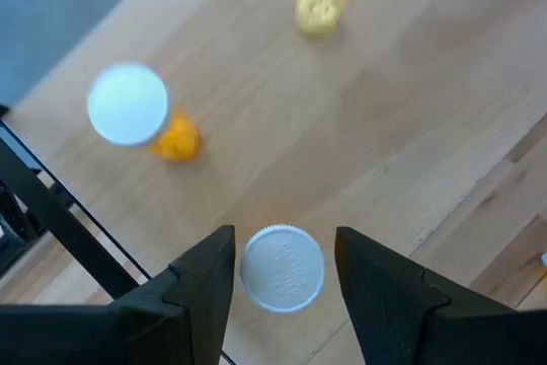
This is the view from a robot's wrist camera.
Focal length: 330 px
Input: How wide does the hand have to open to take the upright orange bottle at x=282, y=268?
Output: roughly 2.6 centimeters
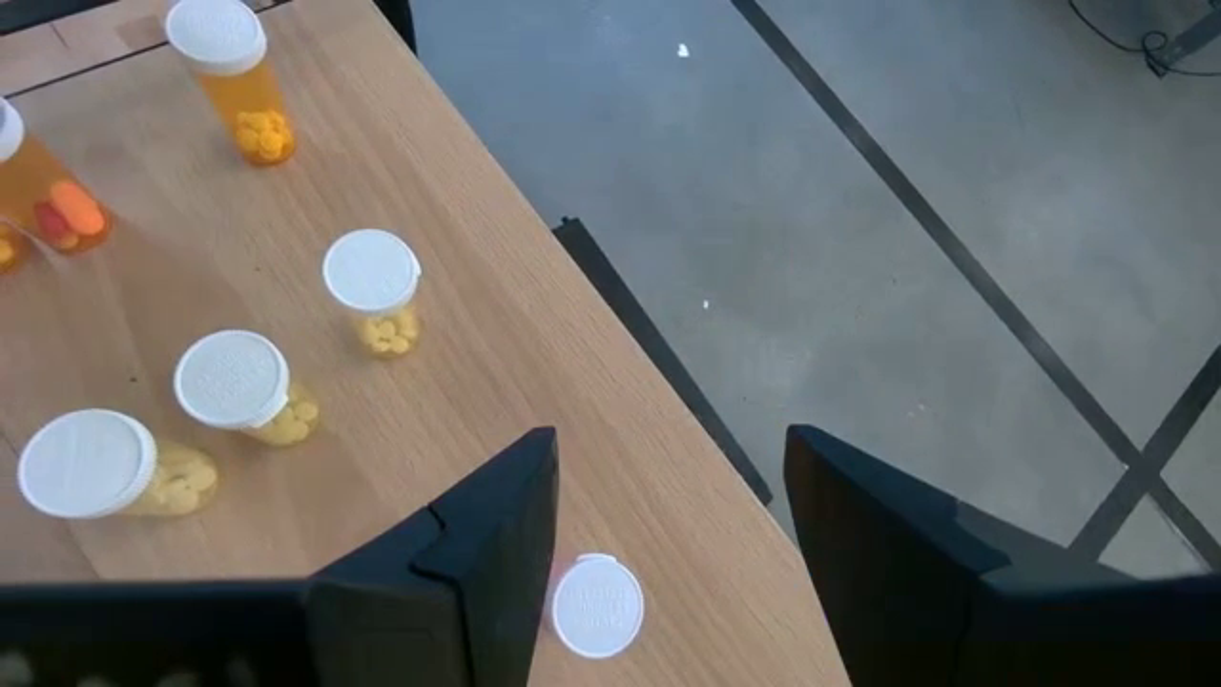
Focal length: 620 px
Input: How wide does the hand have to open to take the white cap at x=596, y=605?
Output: roughly 2.8 centimeters
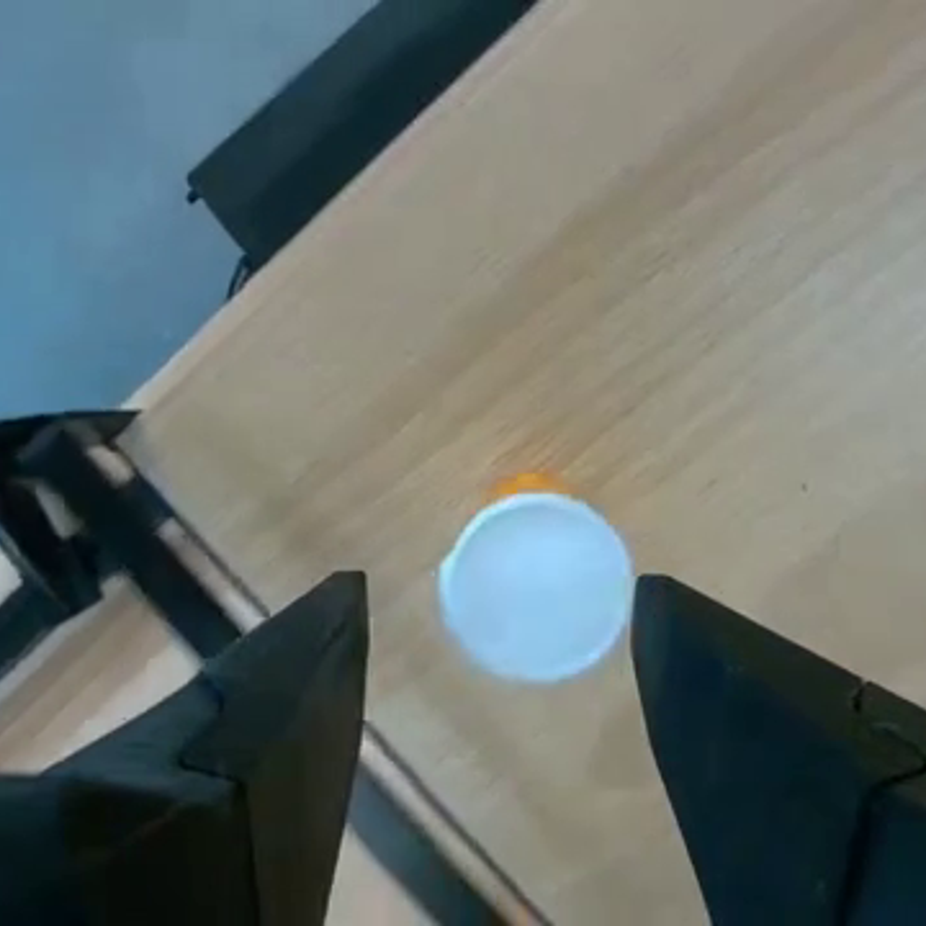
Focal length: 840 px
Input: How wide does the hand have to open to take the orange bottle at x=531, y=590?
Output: roughly 2.7 centimeters
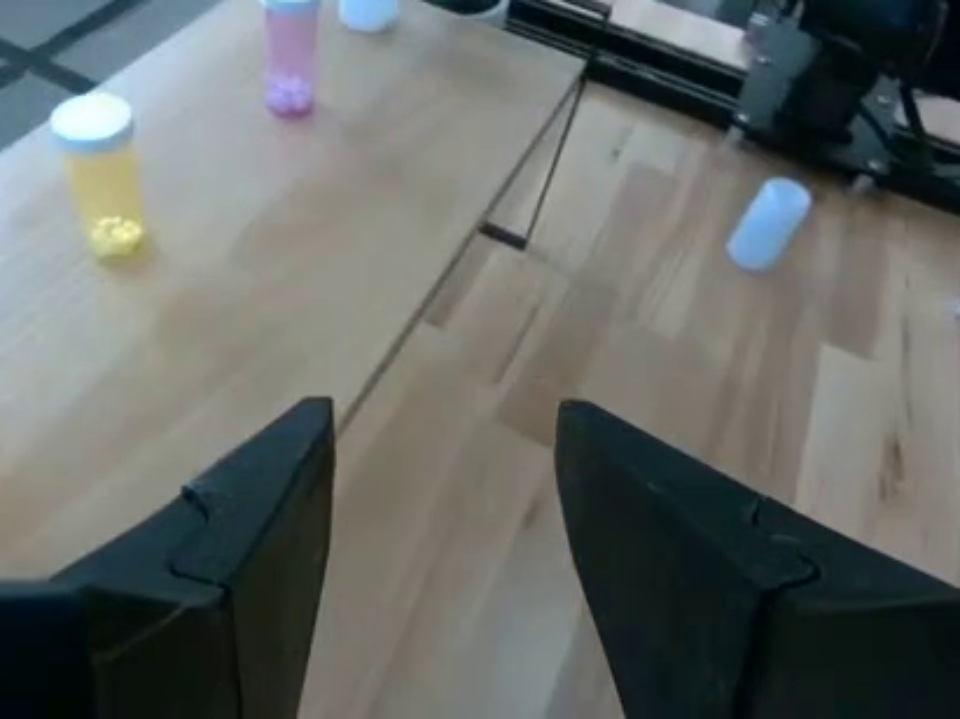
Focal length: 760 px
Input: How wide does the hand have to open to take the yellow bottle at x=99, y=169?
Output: roughly 2.4 centimeters
